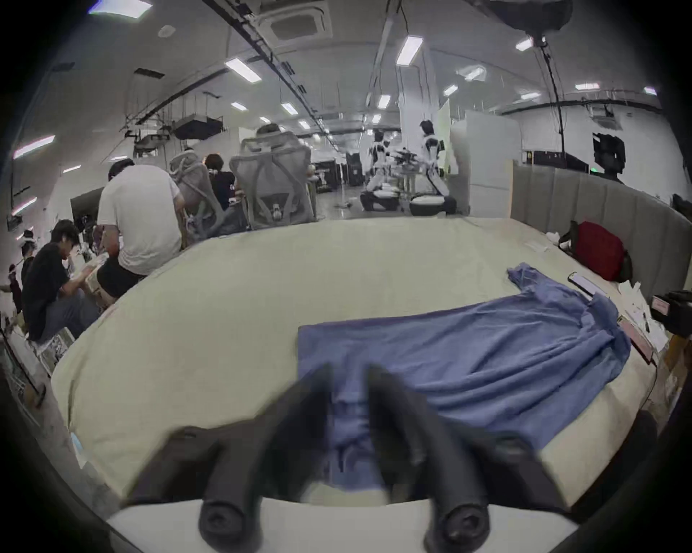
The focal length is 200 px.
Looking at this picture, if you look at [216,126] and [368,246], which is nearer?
[368,246]

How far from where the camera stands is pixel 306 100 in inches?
209.77

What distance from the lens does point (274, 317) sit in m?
0.367

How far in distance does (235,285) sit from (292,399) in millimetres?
507

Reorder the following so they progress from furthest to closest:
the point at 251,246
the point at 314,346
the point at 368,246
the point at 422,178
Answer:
the point at 422,178 → the point at 251,246 → the point at 368,246 → the point at 314,346

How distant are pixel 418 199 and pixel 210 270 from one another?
2910mm

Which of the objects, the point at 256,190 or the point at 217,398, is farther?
the point at 256,190

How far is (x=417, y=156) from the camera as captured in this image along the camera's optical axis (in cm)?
241.5

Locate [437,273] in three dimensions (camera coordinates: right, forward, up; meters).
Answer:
(0.217, 0.460, 0.008)

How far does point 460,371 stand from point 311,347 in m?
0.212

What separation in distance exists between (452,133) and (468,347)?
4014 millimetres

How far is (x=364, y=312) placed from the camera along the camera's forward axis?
362 millimetres

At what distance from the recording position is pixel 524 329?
0.837 feet

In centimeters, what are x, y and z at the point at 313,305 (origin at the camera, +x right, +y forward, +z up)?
(-6.6, 39.5, -5.5)

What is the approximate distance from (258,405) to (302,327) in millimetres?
149

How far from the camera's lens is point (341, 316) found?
0.357 meters

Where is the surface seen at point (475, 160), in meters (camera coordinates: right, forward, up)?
(1.910, 2.329, 1.730)

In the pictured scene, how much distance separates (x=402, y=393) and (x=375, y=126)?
7644 millimetres

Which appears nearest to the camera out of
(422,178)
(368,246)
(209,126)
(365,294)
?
(365,294)

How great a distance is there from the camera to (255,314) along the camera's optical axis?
0.378 meters

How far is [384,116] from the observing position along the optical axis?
541.2 centimetres

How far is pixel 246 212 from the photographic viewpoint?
54.64 inches

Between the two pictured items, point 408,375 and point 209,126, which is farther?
point 209,126
